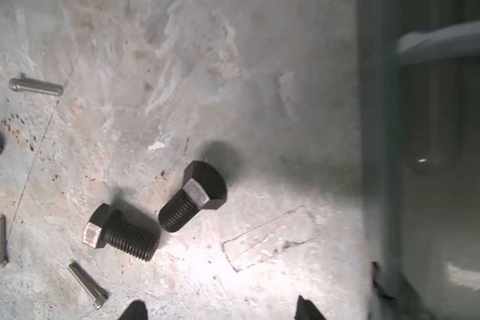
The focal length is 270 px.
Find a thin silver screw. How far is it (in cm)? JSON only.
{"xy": [0, 259], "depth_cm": 20.5}
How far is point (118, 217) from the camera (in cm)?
16.8
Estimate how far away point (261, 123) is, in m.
0.149
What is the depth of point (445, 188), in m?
0.128
